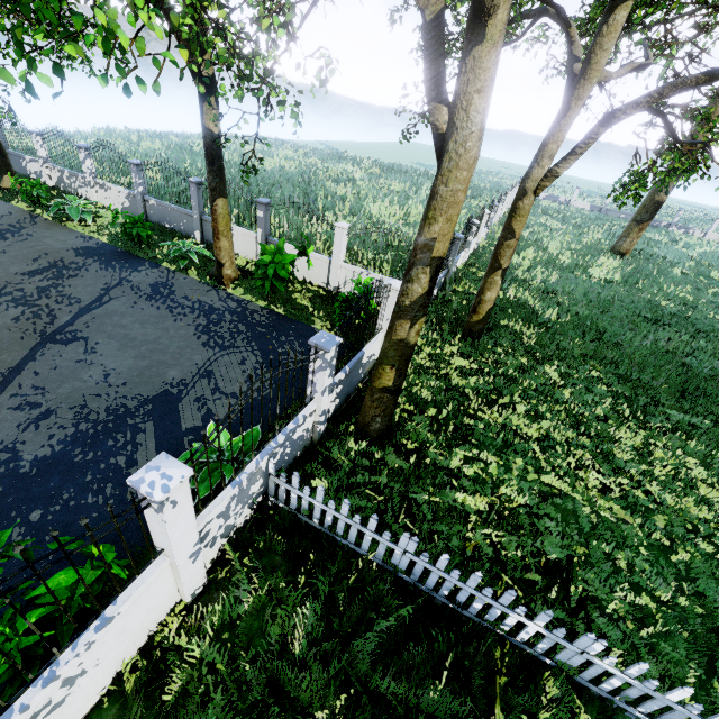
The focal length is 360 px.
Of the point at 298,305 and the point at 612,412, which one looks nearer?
the point at 612,412

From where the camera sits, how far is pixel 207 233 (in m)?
15.1

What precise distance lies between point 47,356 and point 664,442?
15.0 m

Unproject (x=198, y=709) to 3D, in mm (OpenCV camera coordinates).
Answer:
(-1871, 4061, 4172)

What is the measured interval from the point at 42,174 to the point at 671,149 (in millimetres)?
25653

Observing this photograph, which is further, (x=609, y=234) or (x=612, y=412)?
(x=609, y=234)

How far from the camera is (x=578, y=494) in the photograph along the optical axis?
7.02m

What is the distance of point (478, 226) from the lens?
18094mm

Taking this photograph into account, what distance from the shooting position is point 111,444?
6.79 m

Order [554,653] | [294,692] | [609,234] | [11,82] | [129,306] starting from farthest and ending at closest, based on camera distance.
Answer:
[609,234]
[129,306]
[554,653]
[294,692]
[11,82]

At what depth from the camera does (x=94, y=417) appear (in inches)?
285

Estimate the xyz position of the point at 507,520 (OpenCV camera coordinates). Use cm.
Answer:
(263, 287, 640)

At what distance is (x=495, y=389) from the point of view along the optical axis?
9539 millimetres

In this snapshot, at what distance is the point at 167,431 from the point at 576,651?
24.4 ft

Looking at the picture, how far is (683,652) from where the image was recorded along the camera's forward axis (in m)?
5.05

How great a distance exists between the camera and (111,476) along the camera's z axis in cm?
626

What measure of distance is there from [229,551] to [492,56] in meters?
7.80

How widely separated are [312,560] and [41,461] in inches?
200

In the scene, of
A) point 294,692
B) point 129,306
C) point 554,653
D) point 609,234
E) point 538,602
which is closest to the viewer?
point 294,692

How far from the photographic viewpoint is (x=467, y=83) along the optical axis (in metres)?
4.61

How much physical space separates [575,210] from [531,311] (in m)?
32.1

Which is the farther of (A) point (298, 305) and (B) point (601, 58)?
(A) point (298, 305)

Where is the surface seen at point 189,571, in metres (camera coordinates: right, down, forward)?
(-2.18, 2.71, 4.60)
